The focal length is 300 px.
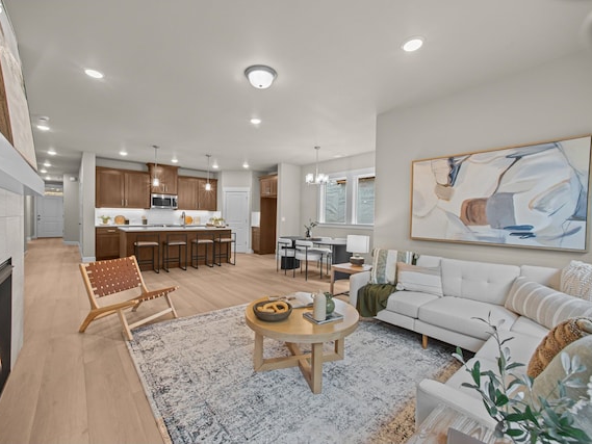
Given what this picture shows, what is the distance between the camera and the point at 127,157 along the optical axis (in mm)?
7291

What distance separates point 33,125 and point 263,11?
4587 mm

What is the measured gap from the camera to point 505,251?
10.1 feet

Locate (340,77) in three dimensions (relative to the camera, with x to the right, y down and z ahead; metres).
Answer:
(0.46, -1.51, 3.13)

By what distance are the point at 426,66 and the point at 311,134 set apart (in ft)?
8.25

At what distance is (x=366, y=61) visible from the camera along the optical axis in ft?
9.27

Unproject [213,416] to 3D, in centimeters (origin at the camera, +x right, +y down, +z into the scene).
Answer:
(-53, 125, 189)

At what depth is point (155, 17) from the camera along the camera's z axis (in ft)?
7.26

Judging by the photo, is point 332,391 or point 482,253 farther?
point 482,253

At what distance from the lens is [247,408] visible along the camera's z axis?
198 cm

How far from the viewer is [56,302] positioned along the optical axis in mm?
3947

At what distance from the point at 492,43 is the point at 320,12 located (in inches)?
59.0

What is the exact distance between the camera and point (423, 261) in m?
3.34

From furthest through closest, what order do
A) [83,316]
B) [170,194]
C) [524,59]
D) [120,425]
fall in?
[170,194], [83,316], [524,59], [120,425]

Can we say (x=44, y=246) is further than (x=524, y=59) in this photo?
Yes

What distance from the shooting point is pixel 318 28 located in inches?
92.6

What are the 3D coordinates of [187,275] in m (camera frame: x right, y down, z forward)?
(-2.16, 1.06, 5.87)

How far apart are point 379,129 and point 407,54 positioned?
1.48 meters

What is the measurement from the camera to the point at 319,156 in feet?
23.0

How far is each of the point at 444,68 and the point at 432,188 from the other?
4.19 feet

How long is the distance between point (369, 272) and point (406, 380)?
4.58ft

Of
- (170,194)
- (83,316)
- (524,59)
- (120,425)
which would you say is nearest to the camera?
(120,425)

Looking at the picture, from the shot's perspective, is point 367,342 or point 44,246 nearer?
point 367,342
